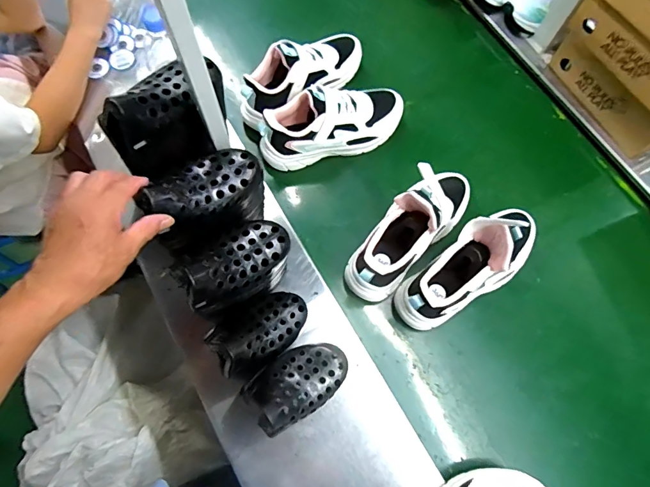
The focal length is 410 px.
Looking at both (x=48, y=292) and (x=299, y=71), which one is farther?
(x=299, y=71)

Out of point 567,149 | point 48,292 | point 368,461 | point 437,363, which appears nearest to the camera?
point 48,292

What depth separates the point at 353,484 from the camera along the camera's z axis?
54.7cm

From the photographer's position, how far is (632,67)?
0.615 m

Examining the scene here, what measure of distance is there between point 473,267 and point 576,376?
9.09 inches

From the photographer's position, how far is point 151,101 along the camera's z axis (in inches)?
18.70

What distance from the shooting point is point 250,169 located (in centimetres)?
49.9

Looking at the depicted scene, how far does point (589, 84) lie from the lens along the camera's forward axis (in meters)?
0.738

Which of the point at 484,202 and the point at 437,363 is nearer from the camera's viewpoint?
the point at 437,363

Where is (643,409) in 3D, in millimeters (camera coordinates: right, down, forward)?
(478, 249, 621)

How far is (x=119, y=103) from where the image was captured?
1.463 feet

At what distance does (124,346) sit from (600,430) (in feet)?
3.420

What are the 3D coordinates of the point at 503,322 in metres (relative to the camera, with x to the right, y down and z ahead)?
(0.281, 0.124, 0.649)

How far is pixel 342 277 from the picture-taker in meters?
0.665

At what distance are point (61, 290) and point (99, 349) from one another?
77.7 centimetres

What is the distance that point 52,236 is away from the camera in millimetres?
371

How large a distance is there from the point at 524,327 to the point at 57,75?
2.919 ft

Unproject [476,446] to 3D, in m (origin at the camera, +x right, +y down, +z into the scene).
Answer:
(0.216, 0.289, 0.589)

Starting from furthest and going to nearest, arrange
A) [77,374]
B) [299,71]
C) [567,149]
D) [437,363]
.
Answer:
[77,374] → [567,149] → [299,71] → [437,363]

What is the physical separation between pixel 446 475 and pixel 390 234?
1.137 ft

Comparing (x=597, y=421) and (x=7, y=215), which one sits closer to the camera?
(x=597, y=421)

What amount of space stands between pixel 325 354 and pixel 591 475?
1.423ft

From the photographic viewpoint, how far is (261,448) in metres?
0.583
